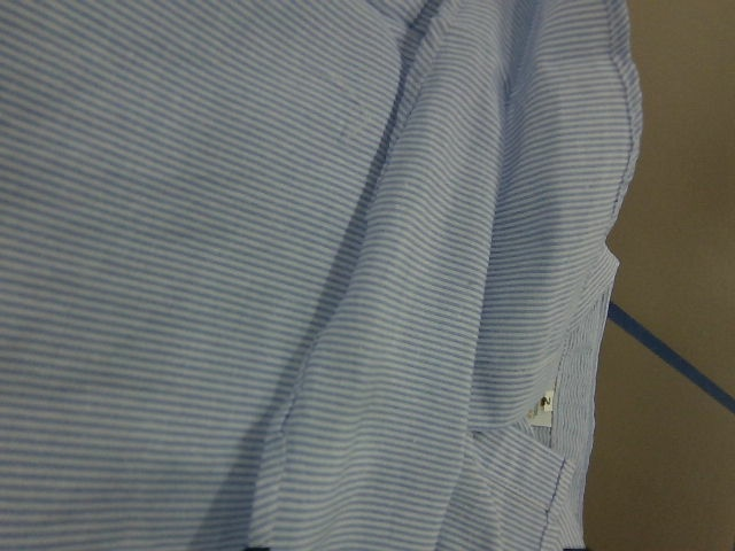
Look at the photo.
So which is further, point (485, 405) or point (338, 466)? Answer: Point (485, 405)
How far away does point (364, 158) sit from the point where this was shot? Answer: 18.7 centimeters
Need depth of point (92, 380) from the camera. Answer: 13.7 centimeters
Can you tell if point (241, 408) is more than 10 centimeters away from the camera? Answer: Yes
